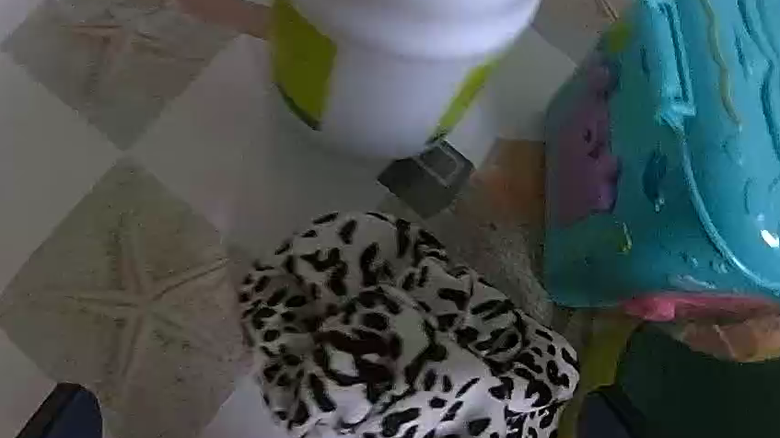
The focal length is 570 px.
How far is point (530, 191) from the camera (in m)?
0.165
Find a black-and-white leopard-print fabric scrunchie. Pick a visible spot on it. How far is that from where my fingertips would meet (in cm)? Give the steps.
Where the fingertips would meet: at (333, 375), depth ≈ 13.1 cm
Black-and-white leopard-print fabric scrunchie: at (404, 374), depth ≈ 10.6 cm
Forward = object depth − fingertip depth = 10.6 − 13.1 = -2.5 cm
Right of the fingertips ≈ 1.4 cm
Down from the fingertips ≈ -0.7 cm
Straight-line distance = √(forward² + right² + down²) = √((-2.5)² + 1.4² + (-0.7)²) = 2.9 cm
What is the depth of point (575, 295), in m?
0.142
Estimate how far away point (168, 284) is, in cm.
14.4
